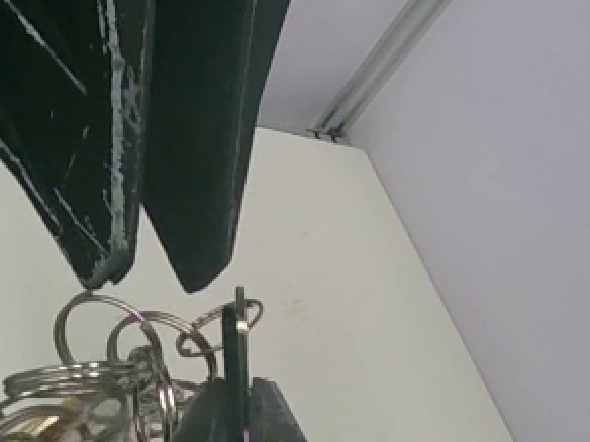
### Tell me how far into the scene the spot at pixel 544,325 sits, measured from the camera. Roughly is fine.
819 mm

### Tell me how far into the scene the spot at pixel 136,216 sits, measured from the camera. Roughly is fine.
150 mm

### Tell me how far into the scene the spot at pixel 138,154 sits, measured from the camera. Roughly is fine.
149 mm

### Tell me how far into the scene the spot at pixel 485,307 sits, measured from the camera. Roughly is fine.
878 mm

### Tell me how far into the scene the spot at pixel 516,109 sits, measured from the camera. Roughly is fine.
884 mm

### Tell me how far into the scene the spot at pixel 548,285 sits, measured from the camera. Roughly is fine.
822 mm

### If you stretched a string from the spot at pixel 544,325 straight to the spot at pixel 395,11, how long would it be? Roughly is fine.
439 mm

### What is the distance between the camera and the spot at pixel 395,11? Roughly is fine.
1021 mm

